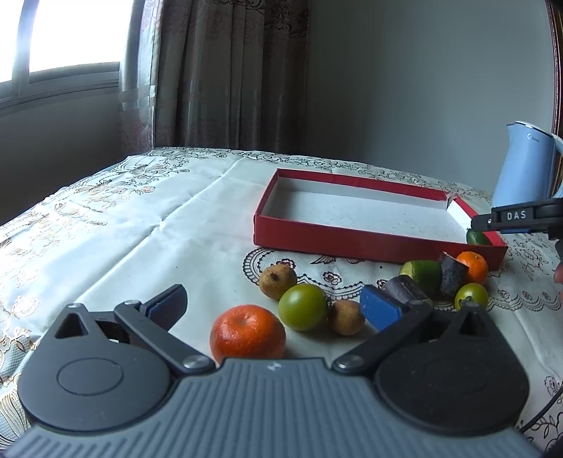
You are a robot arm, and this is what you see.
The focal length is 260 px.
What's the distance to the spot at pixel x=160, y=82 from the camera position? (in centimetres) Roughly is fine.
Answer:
63
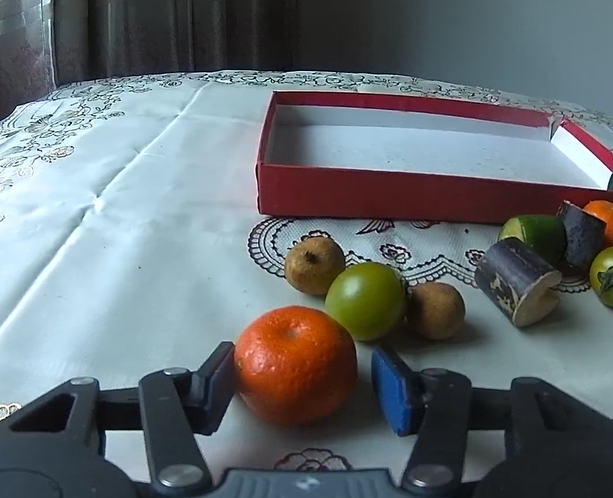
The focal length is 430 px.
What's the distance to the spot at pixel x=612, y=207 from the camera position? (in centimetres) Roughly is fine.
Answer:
23
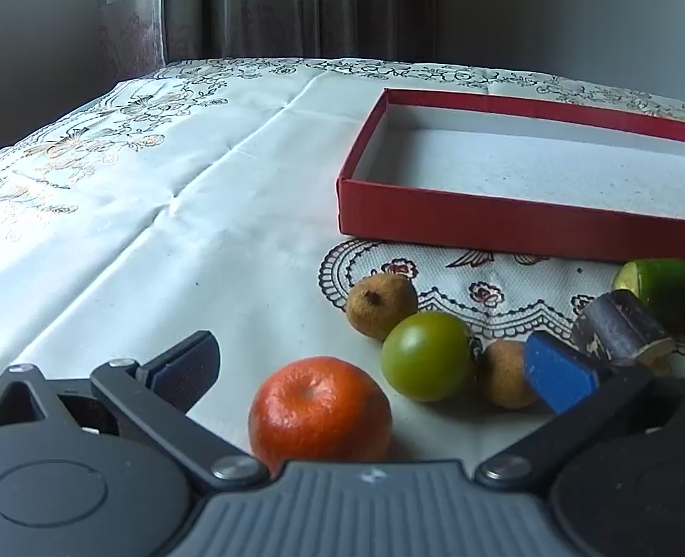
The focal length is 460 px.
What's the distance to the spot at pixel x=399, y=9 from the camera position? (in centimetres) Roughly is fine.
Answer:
111
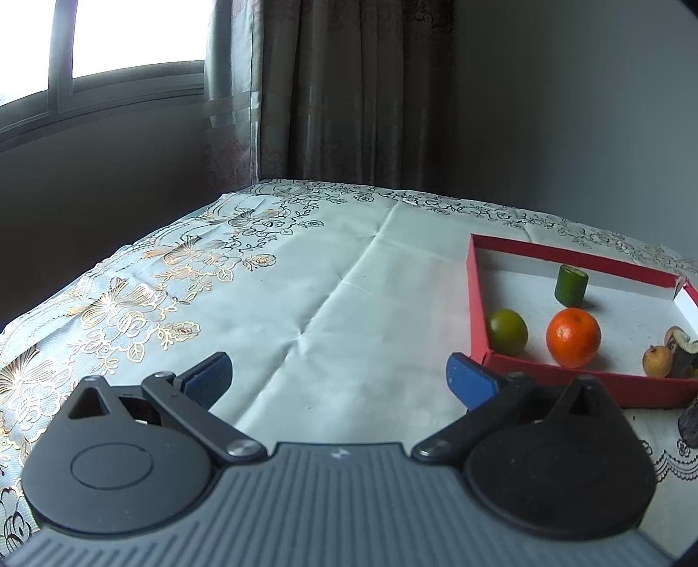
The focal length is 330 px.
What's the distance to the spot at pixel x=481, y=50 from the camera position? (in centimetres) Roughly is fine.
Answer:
91
